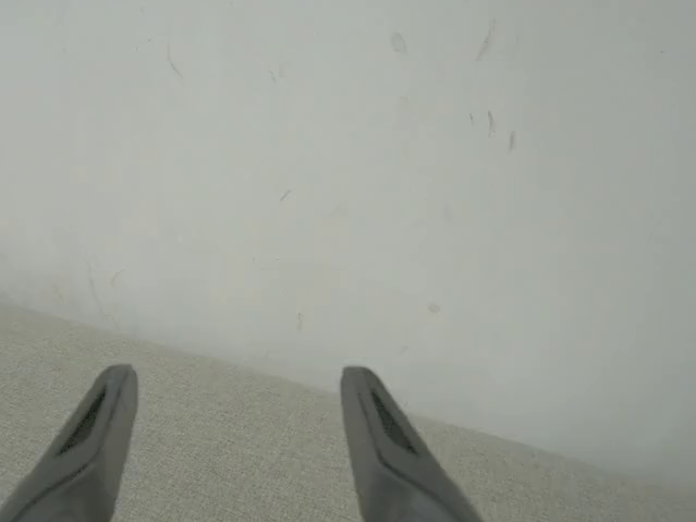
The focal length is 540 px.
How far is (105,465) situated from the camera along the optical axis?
2.99 inches

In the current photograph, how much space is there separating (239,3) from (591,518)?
1.491ft

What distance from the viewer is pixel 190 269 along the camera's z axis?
0.565m

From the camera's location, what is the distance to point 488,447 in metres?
0.404

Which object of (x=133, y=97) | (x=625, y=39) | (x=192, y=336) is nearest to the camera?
(x=625, y=39)

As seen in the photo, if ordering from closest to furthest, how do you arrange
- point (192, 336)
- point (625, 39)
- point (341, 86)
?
point (625, 39), point (341, 86), point (192, 336)

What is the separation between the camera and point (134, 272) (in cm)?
58.5

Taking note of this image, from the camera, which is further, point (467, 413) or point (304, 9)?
point (467, 413)

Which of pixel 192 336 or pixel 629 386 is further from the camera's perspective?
pixel 192 336

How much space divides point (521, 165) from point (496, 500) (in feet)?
0.823

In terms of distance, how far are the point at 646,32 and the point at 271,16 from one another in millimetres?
266

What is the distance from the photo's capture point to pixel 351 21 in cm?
44.3

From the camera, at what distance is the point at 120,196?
0.555 meters

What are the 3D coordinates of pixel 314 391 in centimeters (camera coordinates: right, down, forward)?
(-2.7, 10.8, 44.0)

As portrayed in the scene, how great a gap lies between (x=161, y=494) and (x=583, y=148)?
38.0 cm

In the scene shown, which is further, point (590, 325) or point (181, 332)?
point (181, 332)

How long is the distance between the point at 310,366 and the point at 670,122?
1.181 feet

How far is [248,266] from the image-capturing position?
546 millimetres

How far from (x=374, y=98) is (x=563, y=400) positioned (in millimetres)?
312

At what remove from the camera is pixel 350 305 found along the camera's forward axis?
533mm

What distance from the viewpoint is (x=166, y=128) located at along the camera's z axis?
0.514 metres

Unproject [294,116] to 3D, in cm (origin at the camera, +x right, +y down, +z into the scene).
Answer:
(-4.7, -12.5, 48.0)

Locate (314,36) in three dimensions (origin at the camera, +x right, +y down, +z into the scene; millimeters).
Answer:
(-29, -180, 453)
